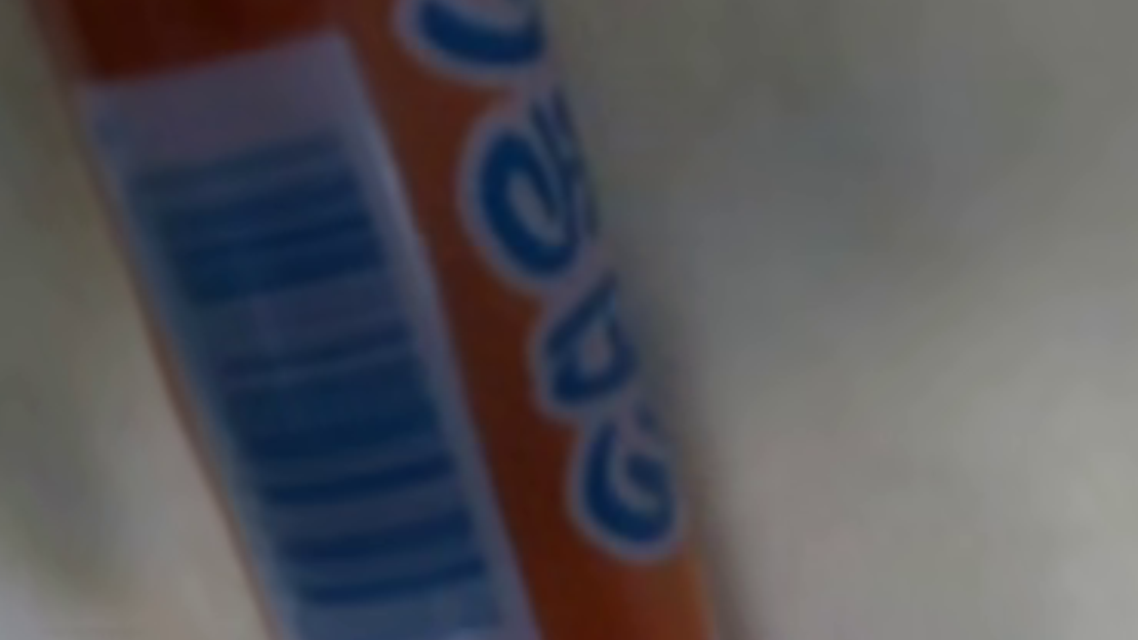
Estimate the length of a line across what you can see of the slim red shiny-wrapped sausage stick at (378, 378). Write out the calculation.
Physical size ≈ 2.6 cm
Edges: (197, 436), (619, 302)
Size in the image = √((619 - 197)² + (436 - 302)²) = 443 px
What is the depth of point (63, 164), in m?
0.128
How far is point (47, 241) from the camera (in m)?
0.130
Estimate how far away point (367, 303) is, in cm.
10.6
